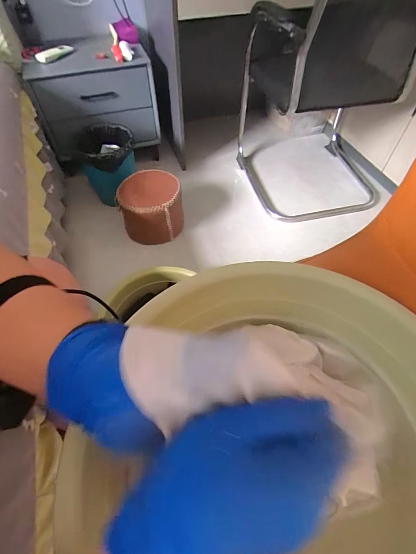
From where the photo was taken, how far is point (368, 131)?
4.553 feet

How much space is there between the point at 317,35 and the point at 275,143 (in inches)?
22.47

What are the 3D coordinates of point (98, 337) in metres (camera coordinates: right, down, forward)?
(-0.080, 0.045, 0.220)

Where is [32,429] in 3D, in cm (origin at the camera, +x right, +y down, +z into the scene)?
(-32.1, 27.9, 54.6)

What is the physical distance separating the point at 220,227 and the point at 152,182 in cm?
33.5

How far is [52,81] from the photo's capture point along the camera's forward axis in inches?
40.33

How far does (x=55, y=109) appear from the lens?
1.084 m

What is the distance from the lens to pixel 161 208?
3.400 ft

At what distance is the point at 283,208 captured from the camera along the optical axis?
1.411m

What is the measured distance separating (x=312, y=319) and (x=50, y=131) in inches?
46.36

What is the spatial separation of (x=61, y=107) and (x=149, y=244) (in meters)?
0.581

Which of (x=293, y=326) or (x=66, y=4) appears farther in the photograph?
(x=66, y=4)

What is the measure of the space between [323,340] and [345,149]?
135.4 centimetres

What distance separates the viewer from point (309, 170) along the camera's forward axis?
1.469m

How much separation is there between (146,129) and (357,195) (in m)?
0.971

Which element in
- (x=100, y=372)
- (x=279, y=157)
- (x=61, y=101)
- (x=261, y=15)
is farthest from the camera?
(x=279, y=157)

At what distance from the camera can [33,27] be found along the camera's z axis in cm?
103.7

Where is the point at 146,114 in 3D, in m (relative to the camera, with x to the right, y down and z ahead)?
(-0.240, -0.639, 1.177)

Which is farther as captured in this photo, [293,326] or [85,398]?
[293,326]

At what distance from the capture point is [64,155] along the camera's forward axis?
1132mm

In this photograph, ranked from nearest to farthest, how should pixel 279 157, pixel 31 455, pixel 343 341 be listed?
pixel 343 341 → pixel 31 455 → pixel 279 157

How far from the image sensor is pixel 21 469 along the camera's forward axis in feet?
1.597

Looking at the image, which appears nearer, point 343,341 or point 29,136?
point 343,341
